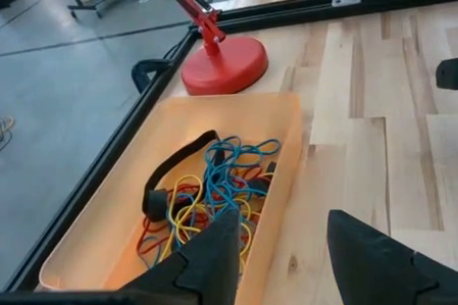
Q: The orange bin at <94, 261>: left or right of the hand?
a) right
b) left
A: b)
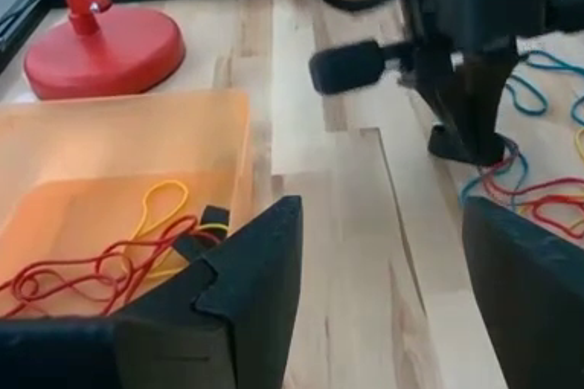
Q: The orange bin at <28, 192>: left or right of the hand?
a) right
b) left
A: b)
